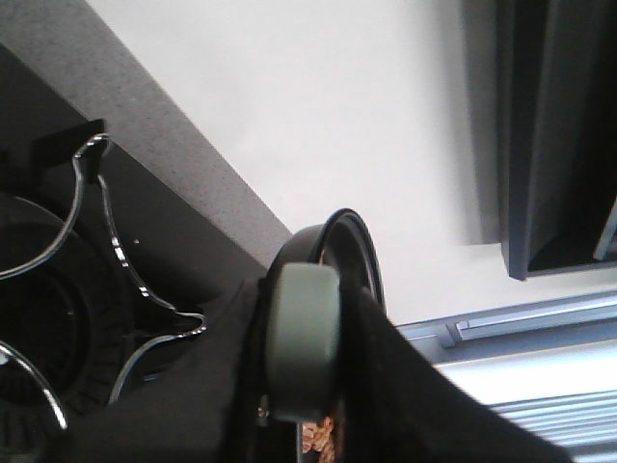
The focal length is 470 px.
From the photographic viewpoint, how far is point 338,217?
211 mm

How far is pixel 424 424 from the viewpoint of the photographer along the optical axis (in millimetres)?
63

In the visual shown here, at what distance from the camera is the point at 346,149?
1.829 ft

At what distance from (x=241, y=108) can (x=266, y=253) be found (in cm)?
21.3

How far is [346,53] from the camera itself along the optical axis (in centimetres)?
43.1

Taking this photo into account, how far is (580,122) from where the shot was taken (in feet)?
1.566

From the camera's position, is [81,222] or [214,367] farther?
[81,222]

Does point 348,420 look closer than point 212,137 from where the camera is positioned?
Yes

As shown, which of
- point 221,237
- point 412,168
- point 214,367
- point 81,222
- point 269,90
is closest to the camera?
point 214,367

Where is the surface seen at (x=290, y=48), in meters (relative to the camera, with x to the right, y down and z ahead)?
(-0.017, -0.144, 0.424)

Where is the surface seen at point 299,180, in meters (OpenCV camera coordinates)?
(-0.013, -0.038, 0.616)

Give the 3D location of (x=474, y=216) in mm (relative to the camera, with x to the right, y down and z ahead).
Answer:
(249, 10, 712)

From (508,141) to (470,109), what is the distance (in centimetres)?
6.1

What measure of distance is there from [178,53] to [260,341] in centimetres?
38.6

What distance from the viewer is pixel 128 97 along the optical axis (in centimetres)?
40.5

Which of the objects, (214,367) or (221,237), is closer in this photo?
(214,367)

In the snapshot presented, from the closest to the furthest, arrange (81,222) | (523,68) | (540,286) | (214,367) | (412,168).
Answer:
1. (214,367)
2. (81,222)
3. (523,68)
4. (412,168)
5. (540,286)

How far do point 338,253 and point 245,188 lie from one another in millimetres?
393

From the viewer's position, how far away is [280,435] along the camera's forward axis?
0.118 metres

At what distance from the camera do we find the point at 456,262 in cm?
86.4

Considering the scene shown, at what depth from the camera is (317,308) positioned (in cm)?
10.3

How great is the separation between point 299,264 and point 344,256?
0.124 meters
